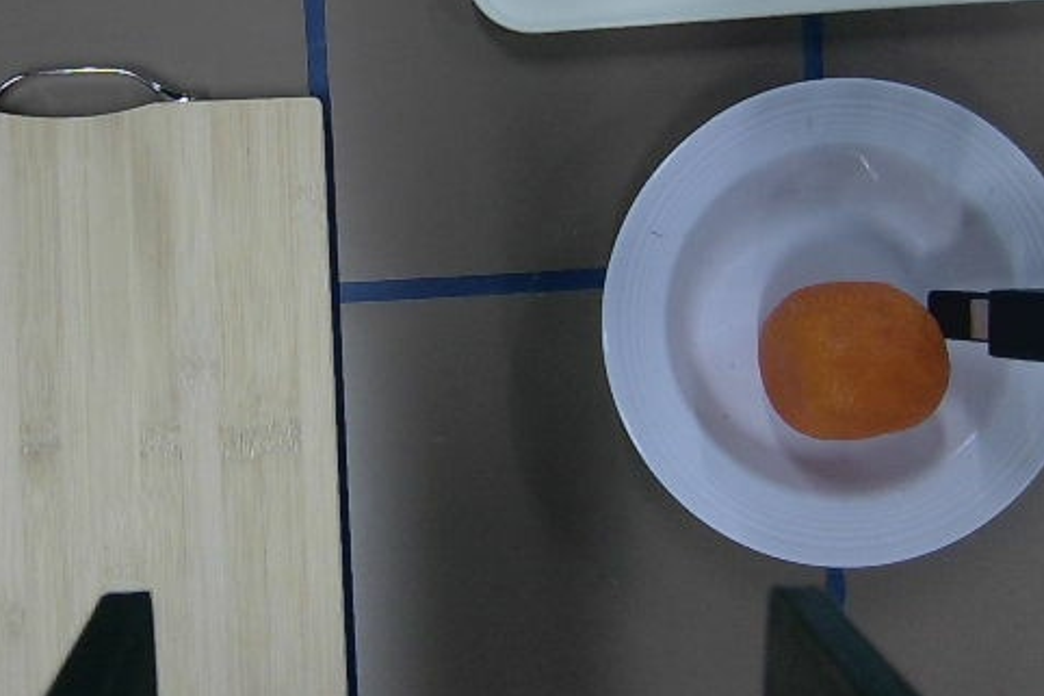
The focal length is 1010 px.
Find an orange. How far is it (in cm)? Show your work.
Location: (852, 350)
Endpoints: (842, 283), (864, 437)
Size in pixels = √((864 - 842)² + (437 - 283)²) = 156 px
Actual size ≈ 6.7 cm
Depth = focal length · actual size / size in pixels = 1010 · 6.7 / 156 = 43.4 cm
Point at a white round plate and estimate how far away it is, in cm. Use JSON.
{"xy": [832, 176], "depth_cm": 47.6}
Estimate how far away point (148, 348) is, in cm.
49.0
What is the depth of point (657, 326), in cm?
47.0
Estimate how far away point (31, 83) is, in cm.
49.8
